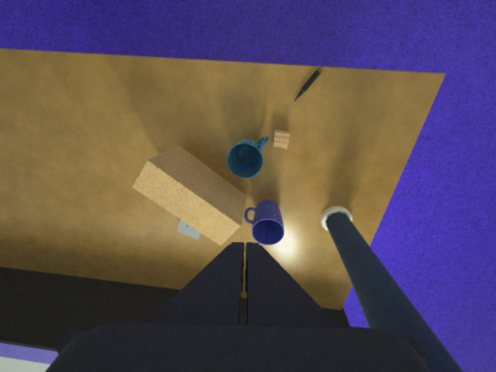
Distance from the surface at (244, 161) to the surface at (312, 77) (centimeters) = 26.5
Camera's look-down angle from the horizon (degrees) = 65
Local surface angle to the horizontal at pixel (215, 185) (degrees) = 90
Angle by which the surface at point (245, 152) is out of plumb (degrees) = 90
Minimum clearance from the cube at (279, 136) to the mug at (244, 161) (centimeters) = 1.6
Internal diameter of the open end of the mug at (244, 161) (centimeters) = 8.6
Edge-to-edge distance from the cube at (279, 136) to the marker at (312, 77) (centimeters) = 7.5
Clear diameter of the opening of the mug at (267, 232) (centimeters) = 8.5
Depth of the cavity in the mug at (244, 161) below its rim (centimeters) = 8.8
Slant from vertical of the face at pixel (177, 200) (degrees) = 90
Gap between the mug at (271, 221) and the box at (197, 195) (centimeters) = 1.3
